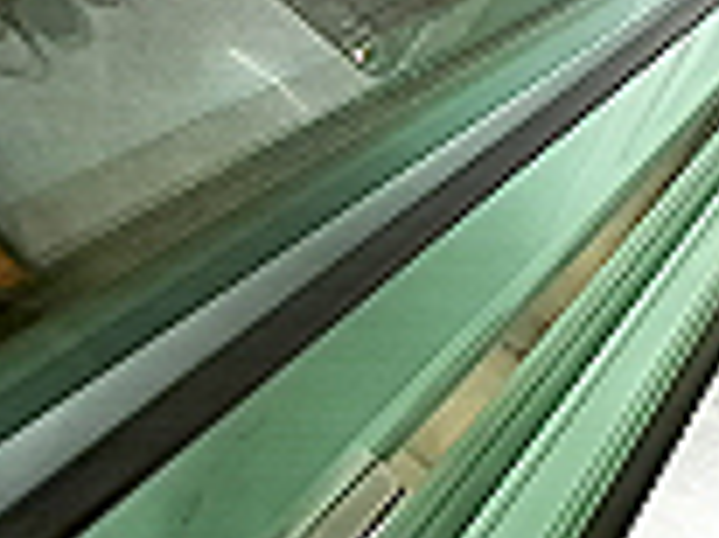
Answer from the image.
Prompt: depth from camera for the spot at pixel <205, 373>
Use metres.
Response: About 0.155 metres.

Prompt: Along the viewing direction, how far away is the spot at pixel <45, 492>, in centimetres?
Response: About 13.4 centimetres.

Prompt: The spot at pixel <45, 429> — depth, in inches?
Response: About 5.5 inches.

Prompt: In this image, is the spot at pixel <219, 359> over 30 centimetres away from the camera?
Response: No.

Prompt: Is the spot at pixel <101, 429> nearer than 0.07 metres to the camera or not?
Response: No.

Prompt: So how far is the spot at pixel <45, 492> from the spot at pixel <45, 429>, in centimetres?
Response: About 1.3 centimetres.

